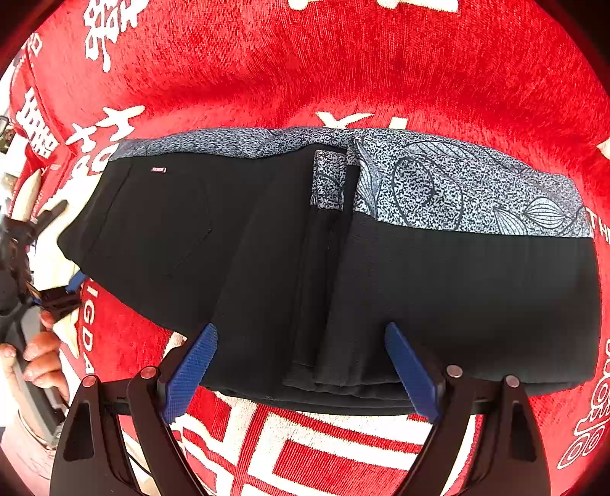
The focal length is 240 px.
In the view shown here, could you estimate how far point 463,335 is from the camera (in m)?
0.09

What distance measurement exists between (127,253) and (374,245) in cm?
21.8

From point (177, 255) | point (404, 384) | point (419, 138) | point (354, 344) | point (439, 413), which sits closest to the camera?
point (439, 413)

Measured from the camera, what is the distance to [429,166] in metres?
0.11

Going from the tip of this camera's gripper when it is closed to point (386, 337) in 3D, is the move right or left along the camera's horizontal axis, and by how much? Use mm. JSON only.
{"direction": "right", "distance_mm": 38}

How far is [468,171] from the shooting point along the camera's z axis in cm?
10.8

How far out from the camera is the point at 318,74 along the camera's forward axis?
0.18 metres

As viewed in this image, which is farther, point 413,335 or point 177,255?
point 177,255

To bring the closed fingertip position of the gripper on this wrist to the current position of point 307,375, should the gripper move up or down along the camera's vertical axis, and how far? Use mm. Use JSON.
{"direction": "down", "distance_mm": 20}

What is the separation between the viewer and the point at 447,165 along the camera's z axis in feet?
0.37

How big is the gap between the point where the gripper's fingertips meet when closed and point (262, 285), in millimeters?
33

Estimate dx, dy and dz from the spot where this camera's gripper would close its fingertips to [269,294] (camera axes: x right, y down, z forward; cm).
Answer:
(-1.9, -1.7, 0.4)

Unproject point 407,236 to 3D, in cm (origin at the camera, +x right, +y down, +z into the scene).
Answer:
(5.6, -1.2, 11.2)

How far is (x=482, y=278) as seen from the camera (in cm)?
9.9

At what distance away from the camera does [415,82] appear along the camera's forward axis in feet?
0.50

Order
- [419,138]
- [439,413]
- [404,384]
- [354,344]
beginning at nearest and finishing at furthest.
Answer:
[439,413]
[404,384]
[354,344]
[419,138]

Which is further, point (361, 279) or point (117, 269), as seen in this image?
point (117, 269)

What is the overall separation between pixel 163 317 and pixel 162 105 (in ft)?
1.07

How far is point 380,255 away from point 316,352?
5.7cm

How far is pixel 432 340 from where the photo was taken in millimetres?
96

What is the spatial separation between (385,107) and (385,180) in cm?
13.7

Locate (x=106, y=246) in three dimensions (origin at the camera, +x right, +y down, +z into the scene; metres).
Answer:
(-0.212, -0.015, 0.190)

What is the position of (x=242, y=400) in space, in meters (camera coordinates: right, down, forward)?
(-0.042, 0.103, 0.147)

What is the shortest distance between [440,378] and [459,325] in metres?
0.05

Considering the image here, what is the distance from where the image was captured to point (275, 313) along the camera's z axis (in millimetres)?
129

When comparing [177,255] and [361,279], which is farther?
[177,255]
